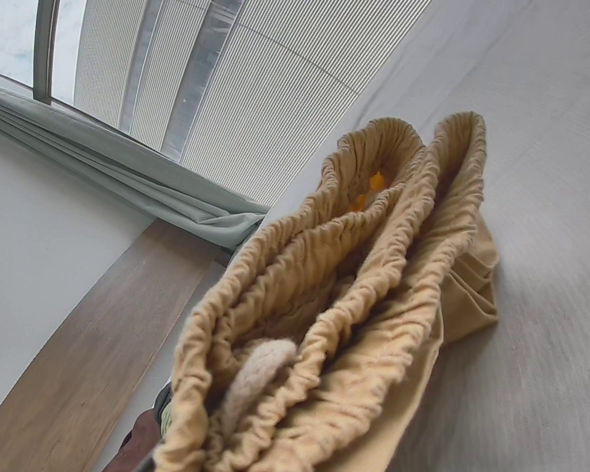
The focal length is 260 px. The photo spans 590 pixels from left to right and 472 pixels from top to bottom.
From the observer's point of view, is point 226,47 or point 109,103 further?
point 109,103

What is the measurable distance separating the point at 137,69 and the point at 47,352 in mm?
1272

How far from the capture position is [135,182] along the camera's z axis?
1096mm

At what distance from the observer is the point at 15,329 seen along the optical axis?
0.56m

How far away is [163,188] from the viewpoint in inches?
44.06

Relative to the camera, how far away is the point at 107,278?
0.90 meters

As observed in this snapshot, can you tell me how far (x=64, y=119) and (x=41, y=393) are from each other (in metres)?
1.31

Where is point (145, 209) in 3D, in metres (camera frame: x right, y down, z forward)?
(-0.725, -0.149, 1.140)

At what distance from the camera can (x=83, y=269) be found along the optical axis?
872 mm

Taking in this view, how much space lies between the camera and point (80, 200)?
1.07 metres

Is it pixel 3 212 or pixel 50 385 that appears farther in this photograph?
pixel 3 212

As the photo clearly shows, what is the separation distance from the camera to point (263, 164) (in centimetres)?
113.0

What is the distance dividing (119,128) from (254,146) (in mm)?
744

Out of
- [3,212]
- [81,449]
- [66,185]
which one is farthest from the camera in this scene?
[66,185]

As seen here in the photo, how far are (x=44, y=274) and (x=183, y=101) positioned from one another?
3.209 feet

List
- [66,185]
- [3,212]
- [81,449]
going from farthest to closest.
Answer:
[66,185], [3,212], [81,449]

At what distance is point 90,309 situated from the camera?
2.531ft

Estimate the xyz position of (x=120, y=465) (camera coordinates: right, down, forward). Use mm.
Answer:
(-291, 409, 277)

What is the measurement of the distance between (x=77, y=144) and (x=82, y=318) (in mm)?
924

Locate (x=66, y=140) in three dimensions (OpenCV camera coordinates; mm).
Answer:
(-1168, -572, 1012)

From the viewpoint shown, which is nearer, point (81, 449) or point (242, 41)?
point (81, 449)

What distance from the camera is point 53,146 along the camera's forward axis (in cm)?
101.1

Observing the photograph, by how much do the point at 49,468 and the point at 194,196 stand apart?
1.23 m
